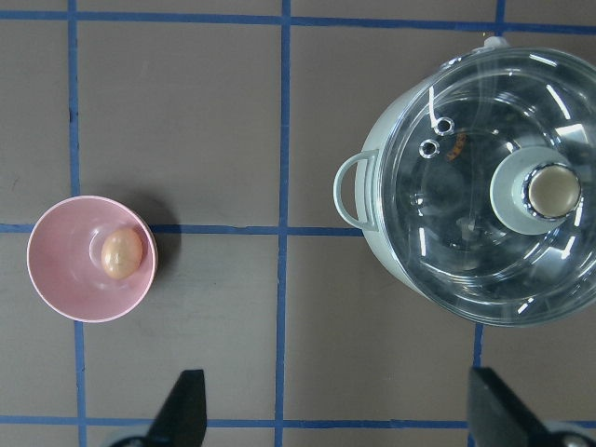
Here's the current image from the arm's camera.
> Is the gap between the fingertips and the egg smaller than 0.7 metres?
yes
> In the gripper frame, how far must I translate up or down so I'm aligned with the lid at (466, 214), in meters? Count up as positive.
+0.037
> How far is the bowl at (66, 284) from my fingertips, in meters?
0.418
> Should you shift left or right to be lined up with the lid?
right
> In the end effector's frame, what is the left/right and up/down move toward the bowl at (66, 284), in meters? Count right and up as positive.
-0.272, -0.042
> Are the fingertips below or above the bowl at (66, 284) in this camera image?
below
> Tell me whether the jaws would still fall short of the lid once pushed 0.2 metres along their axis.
yes
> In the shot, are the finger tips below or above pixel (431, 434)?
above
